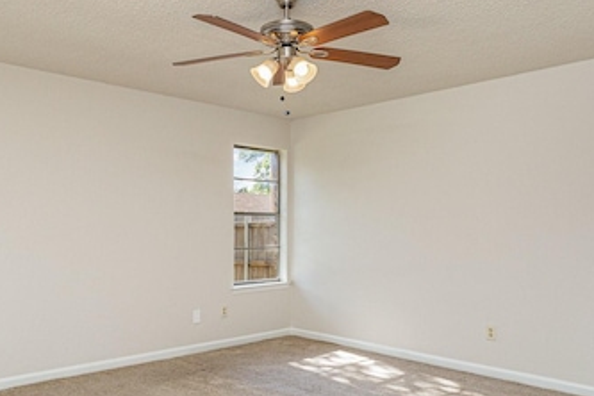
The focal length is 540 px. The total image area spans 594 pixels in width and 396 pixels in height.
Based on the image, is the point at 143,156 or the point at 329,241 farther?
the point at 329,241

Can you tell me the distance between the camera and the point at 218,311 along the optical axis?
5.44 m

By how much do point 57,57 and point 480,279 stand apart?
3819 mm

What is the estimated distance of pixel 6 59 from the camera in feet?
13.1

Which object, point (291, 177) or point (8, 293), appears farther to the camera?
point (291, 177)

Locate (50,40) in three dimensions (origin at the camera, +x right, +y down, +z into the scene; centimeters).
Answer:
(-164, -104, 358)

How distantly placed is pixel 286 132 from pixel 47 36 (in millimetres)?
3153

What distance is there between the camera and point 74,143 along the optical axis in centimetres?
445

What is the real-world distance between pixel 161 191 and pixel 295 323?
224 cm

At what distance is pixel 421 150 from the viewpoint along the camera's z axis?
16.9ft

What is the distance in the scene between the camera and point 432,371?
15.3 ft

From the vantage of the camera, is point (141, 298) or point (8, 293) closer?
point (8, 293)

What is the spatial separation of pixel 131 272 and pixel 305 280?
6.76 feet

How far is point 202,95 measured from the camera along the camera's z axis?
5.10 metres

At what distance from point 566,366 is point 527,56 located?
234 centimetres

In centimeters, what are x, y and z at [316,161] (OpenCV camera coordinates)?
(20, -39, 605)

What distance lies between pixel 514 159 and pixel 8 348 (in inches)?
169

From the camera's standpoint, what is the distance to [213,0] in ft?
9.86

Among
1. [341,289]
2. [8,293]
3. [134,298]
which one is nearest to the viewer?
[8,293]

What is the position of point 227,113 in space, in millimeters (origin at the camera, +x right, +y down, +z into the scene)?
(-733, -863, 5647)

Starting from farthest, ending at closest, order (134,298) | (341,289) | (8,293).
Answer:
(341,289)
(134,298)
(8,293)

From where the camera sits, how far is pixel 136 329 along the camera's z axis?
15.7 feet

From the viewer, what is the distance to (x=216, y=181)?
5524 mm
